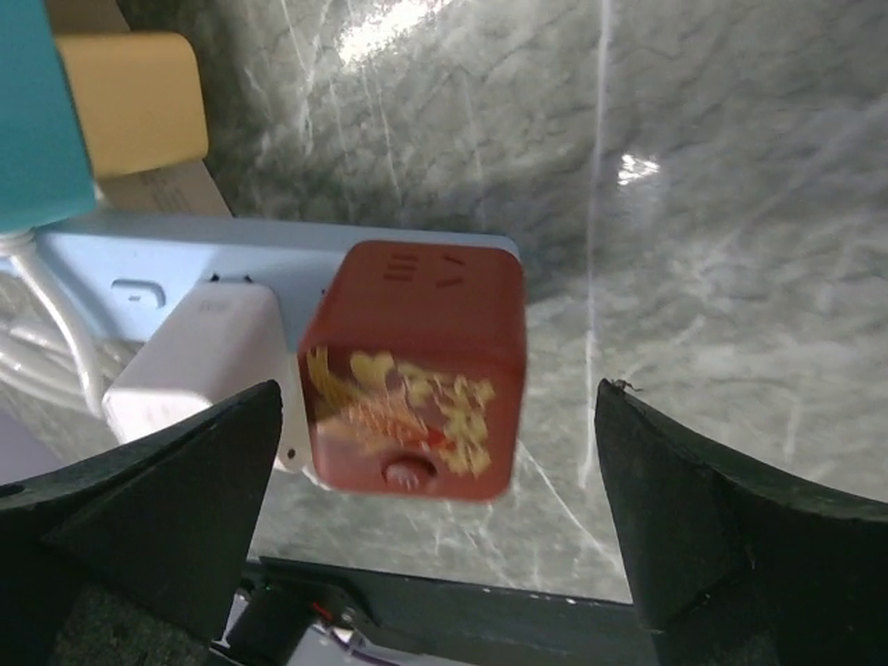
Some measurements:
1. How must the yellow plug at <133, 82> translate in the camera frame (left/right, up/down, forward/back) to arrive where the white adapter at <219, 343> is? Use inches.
Right 1 inch, down 3 inches and back 1 inch.
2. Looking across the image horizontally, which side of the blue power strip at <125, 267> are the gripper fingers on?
Right.
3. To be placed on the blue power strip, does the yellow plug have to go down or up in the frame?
Down.
